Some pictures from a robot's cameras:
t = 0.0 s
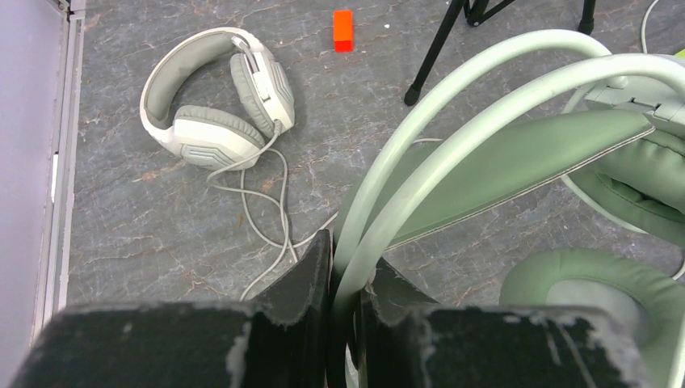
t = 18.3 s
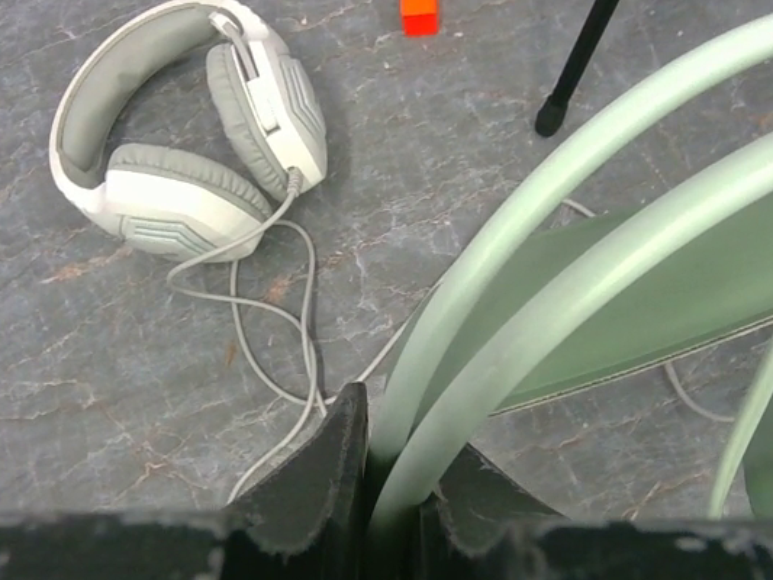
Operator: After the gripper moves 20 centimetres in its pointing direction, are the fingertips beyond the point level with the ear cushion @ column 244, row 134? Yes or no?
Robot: No
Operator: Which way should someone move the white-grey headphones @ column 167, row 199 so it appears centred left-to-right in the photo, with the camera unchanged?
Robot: Right
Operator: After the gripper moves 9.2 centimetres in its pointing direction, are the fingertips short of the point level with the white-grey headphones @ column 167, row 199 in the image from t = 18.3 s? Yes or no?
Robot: Yes
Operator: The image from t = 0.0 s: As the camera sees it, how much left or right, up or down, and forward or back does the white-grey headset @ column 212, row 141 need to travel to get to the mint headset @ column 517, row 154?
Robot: 20.0 centimetres to the right / 4.5 centimetres down / 27.0 centimetres back
